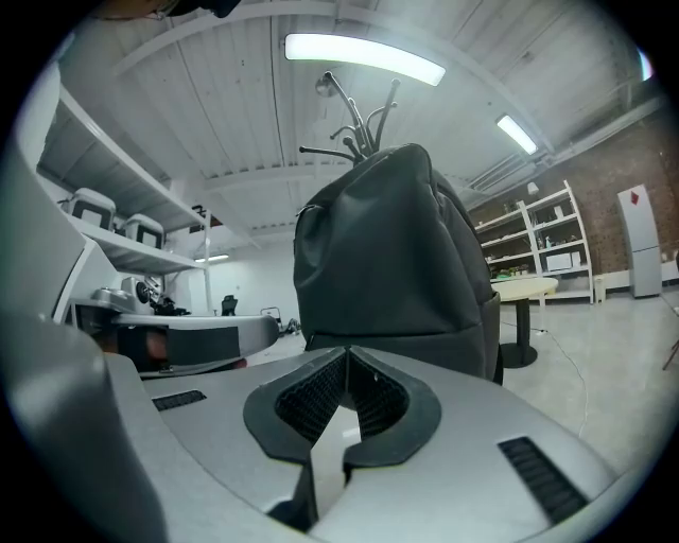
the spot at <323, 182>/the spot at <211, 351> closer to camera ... The spot at <211, 351>
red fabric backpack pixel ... Not in frame
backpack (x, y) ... <393, 256>
